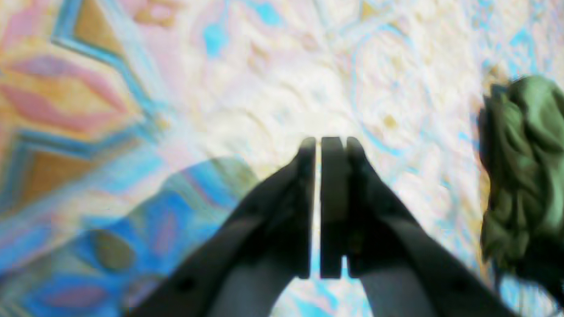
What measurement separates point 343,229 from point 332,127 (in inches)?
3.79

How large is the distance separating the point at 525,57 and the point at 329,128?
0.34 m

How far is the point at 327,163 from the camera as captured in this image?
0.334 ft

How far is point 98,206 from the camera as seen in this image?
0.12 meters

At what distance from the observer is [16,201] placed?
0.353 feet

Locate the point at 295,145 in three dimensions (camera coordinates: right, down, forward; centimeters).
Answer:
(0.7, -0.6, 16.6)

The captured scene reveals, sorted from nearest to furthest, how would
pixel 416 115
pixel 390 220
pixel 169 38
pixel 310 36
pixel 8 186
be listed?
pixel 390 220 < pixel 8 186 < pixel 169 38 < pixel 310 36 < pixel 416 115

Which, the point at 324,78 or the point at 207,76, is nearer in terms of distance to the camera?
the point at 207,76

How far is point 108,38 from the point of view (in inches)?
4.84

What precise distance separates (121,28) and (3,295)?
9.1cm

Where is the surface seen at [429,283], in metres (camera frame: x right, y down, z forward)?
(0.028, 0.024, 0.058)

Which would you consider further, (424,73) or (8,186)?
(424,73)

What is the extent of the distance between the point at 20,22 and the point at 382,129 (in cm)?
17.2

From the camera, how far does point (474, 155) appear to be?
0.28 meters

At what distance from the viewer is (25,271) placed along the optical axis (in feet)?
0.35

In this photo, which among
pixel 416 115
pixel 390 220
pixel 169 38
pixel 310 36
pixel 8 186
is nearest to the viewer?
pixel 390 220

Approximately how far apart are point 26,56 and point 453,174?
26.5cm

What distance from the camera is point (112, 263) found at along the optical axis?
120 mm

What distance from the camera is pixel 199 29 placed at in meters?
0.14

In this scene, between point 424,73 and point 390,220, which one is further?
point 424,73

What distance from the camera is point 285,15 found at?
0.17 meters

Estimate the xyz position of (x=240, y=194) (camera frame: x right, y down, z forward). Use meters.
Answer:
(-0.017, 0.016, 0.147)

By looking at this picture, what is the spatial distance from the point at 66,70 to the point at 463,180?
276mm
